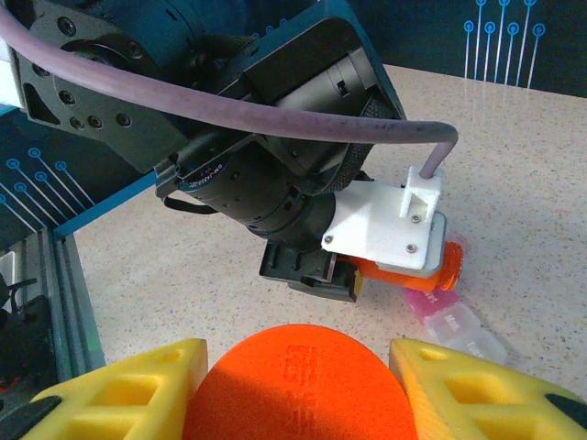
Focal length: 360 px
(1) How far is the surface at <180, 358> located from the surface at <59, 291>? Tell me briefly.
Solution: Around 0.551 meters, point to point.
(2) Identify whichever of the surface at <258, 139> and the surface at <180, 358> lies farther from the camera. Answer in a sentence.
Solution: I'd go with the surface at <258, 139>.
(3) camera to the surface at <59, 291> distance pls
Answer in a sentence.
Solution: The surface at <59, 291> sits about 0.521 meters away.
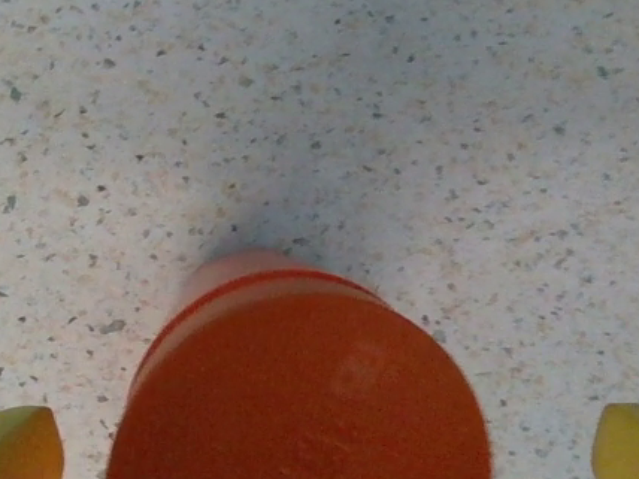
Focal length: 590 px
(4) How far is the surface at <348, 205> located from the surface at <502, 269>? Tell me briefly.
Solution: Around 0.056 meters, point to point.
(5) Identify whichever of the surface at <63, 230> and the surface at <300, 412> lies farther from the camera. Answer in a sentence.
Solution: I'd go with the surface at <63, 230>.
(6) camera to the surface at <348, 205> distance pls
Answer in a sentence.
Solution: The surface at <348, 205> sits about 0.185 meters away.
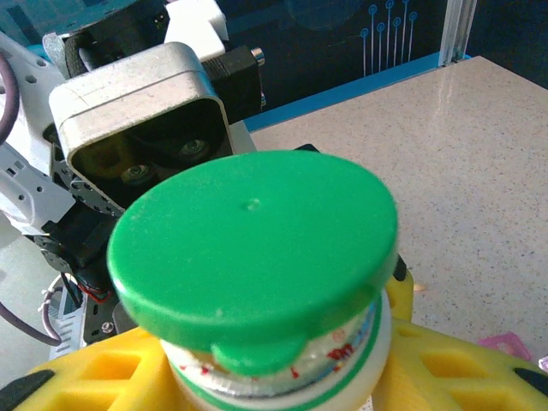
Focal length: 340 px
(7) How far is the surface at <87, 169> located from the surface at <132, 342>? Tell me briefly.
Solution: Around 0.044 meters, point to point.
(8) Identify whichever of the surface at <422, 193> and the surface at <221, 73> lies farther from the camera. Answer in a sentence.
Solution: I'd go with the surface at <422, 193>.
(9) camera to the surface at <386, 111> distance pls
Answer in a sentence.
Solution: The surface at <386, 111> sits about 0.638 meters away.
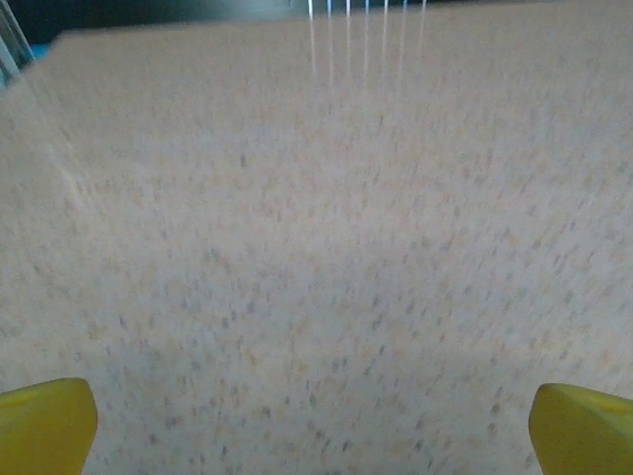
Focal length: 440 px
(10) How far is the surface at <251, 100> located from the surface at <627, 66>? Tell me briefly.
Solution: Around 0.270 meters, point to point.
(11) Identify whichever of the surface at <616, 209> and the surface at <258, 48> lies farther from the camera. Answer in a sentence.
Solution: I'd go with the surface at <258, 48>.
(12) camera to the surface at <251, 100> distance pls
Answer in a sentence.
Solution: The surface at <251, 100> sits about 0.320 meters away.
